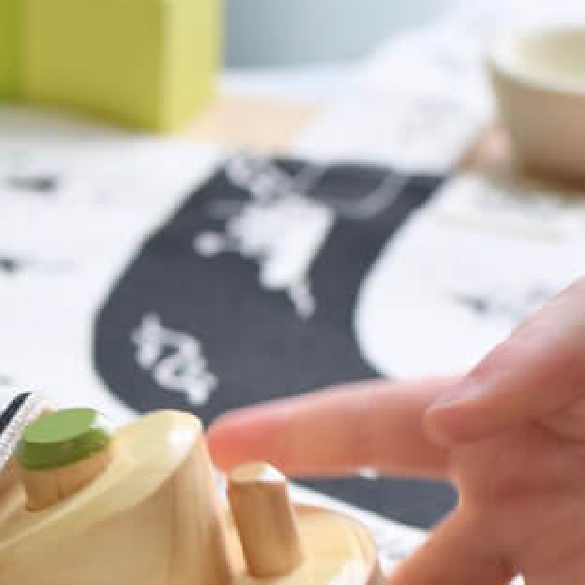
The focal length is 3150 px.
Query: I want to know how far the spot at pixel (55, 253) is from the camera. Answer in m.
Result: 0.740m or so.
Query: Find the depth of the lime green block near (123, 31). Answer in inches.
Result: Approximately 31.8in.
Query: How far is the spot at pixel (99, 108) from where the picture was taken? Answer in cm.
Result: I'd say 81.9cm.
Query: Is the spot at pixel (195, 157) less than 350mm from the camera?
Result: no
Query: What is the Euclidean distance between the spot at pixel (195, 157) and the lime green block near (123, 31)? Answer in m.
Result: Looks like 0.040m.
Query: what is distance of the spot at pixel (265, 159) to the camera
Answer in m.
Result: 0.796m or so.
